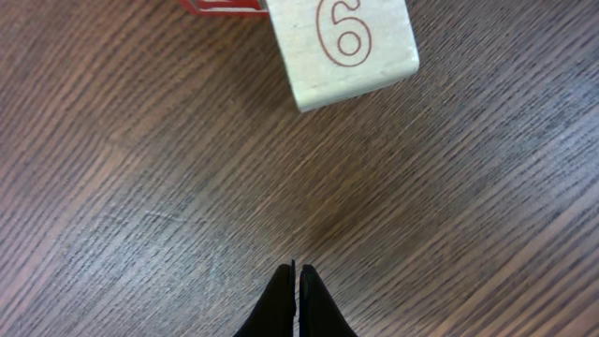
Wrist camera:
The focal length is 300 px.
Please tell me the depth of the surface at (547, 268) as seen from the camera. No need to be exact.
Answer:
In camera coordinates, the surface at (547, 268) has a depth of 10 centimetres.
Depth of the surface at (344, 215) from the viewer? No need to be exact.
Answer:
The surface at (344, 215) lies at roughly 11 centimetres from the camera.
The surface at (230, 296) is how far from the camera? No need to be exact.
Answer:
Relative to the camera, the surface at (230, 296) sits at a depth of 11 centimetres.
